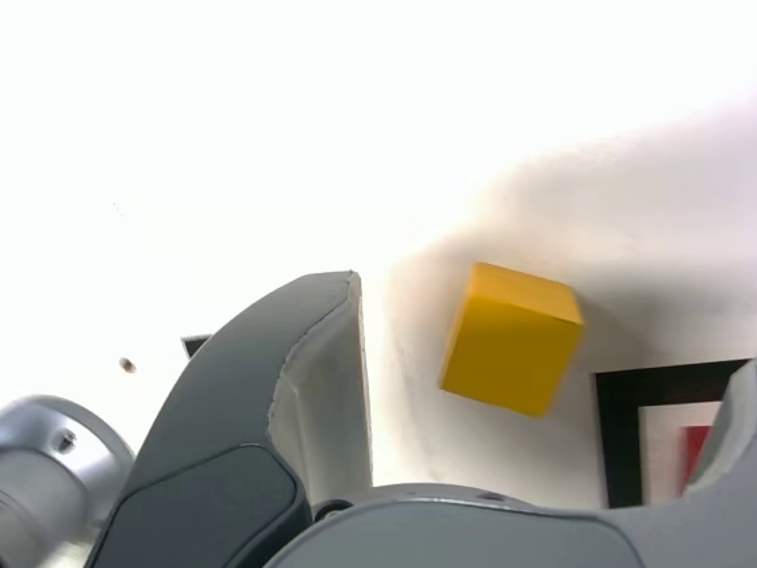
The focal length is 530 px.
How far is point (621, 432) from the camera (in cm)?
22.9
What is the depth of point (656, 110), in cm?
18.0
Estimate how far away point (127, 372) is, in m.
0.290
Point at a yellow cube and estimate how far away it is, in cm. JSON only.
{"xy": [515, 337], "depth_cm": 18.2}
